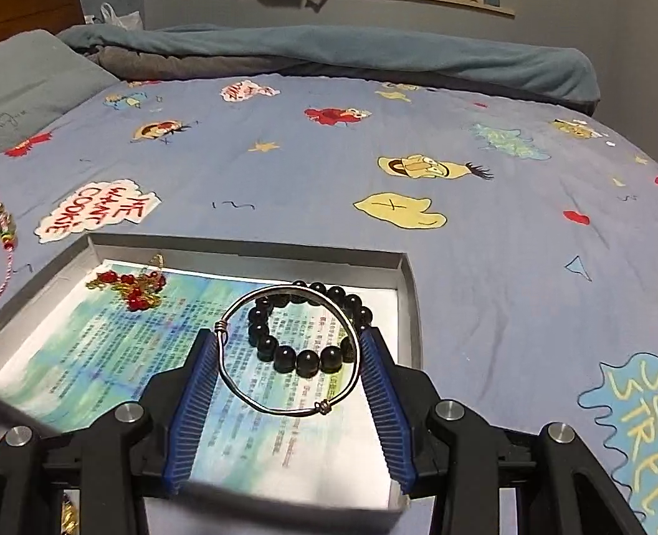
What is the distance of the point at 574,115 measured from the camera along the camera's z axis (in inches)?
32.91

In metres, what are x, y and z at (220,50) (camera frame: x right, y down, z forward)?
(-0.315, -0.657, 0.998)

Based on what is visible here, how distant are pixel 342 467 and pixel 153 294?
207 mm

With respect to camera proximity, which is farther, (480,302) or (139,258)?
(139,258)

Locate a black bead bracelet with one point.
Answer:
(309, 327)

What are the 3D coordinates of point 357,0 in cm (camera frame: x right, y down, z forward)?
(20.7, -149.6, 178.9)

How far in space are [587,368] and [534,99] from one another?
3.251ft

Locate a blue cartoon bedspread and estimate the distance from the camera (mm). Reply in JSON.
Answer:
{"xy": [509, 224], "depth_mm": 384}

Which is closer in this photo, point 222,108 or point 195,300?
point 195,300

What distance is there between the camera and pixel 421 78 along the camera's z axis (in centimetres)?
98.1

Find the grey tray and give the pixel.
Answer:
[406, 287]

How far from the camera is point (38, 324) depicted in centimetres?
25.2

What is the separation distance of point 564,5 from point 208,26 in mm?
2013

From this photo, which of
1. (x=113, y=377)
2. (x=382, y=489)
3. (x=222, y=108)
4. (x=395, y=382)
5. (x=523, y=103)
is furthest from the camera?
(x=523, y=103)

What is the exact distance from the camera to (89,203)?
0.41 meters

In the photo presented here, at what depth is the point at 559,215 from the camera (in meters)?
0.40

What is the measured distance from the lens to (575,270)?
31.7 cm

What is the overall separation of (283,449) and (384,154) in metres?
0.45

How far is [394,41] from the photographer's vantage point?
38.78 inches

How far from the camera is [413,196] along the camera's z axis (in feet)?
1.42

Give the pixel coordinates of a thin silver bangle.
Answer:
(289, 350)
